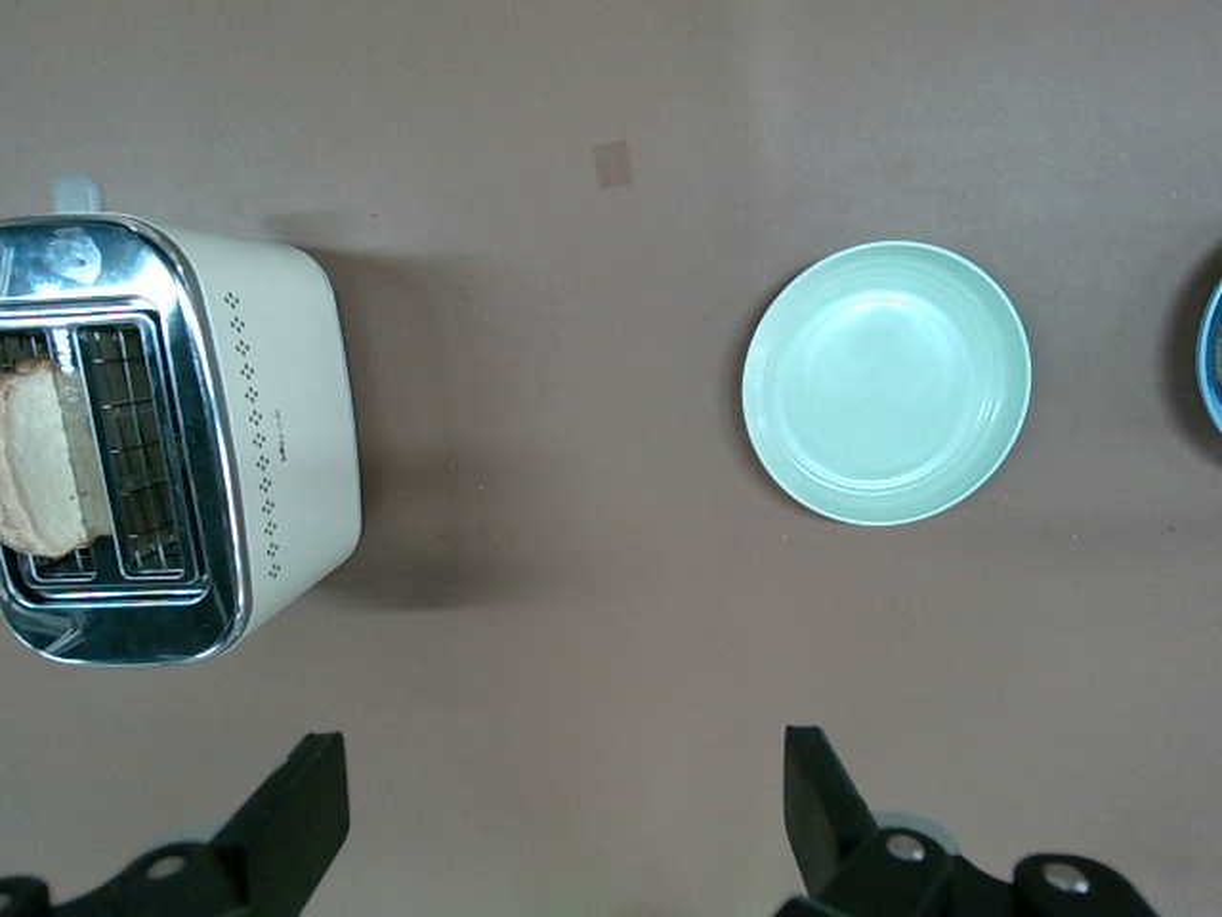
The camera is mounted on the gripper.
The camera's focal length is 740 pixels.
In the wrist camera image, does the bread slice need to be moved right or left to be at the pale mint-green plate at pixel column 888, row 362?
=> right
The toaster is the destination. Which way should the pale mint-green plate at pixel column 888, row 362 be pushed: left or right?
=> left
Is the pale mint-green plate at pixel column 888, row 362 too wide to fit in a gripper that opens to 0.088 meters? (yes/no)
=> yes
To reach the toaster in this image, which way should the bread slice go vertically?
=> up
